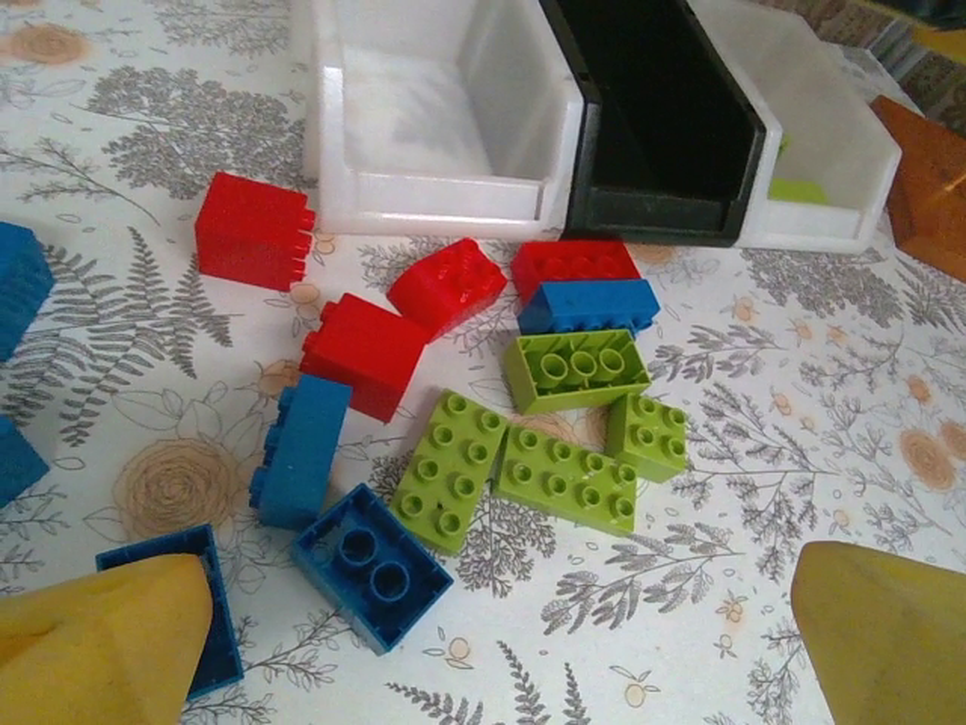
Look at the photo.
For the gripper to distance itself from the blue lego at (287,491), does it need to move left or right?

right

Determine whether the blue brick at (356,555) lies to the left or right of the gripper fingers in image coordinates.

left

